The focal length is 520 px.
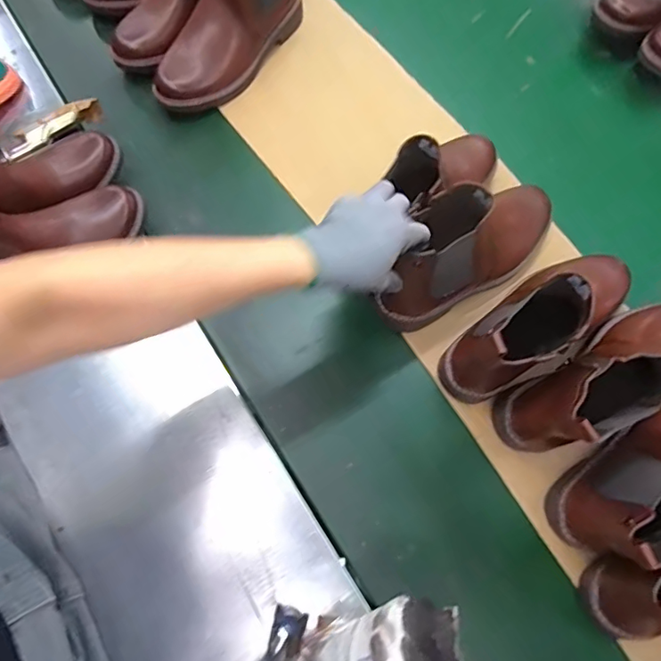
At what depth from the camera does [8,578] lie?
1.384ft

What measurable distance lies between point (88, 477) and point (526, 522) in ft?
1.54

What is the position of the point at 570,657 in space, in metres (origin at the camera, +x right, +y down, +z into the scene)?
(0.247, 0.336, 0.541)

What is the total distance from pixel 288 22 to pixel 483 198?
451 millimetres

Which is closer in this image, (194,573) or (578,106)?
(194,573)

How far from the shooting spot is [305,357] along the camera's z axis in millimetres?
609

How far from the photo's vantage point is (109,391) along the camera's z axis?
56.6 centimetres

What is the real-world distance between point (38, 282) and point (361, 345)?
0.38 m

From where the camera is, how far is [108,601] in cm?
50.9

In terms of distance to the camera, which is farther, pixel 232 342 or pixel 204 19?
pixel 204 19

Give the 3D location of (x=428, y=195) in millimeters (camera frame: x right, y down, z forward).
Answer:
(99, -137, 525)

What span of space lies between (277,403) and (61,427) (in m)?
0.23

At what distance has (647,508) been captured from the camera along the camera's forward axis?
0.43 metres

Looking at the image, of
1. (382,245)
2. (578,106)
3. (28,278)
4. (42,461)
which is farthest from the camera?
(578,106)

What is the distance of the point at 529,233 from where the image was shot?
2.046 feet

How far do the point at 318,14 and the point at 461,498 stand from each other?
0.68 meters

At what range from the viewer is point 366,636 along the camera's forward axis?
398 mm

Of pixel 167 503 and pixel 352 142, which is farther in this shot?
pixel 352 142

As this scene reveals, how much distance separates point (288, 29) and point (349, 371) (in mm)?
520

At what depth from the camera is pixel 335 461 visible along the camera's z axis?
22.84 inches

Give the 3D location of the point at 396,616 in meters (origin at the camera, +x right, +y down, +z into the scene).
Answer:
(0.050, 0.217, 0.396)

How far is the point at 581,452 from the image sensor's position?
57.0 cm

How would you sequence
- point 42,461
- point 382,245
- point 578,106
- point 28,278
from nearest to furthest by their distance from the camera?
point 28,278
point 382,245
point 42,461
point 578,106
